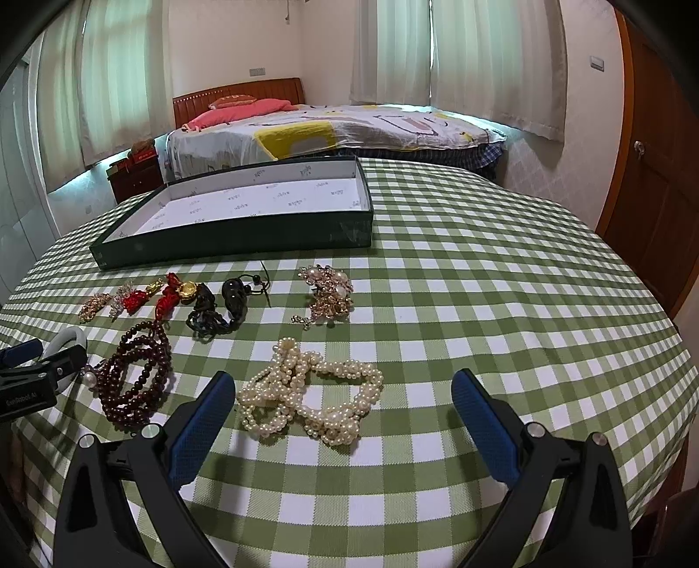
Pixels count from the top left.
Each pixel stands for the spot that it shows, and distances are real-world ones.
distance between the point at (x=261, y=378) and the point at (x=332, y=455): 0.056 meters
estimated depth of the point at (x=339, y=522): 0.080 meters
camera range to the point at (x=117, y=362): 0.127 meters
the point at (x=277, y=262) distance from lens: 0.215 meters
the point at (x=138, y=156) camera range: 1.414 meters
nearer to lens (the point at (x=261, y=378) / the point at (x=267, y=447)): The point at (x=267, y=447)
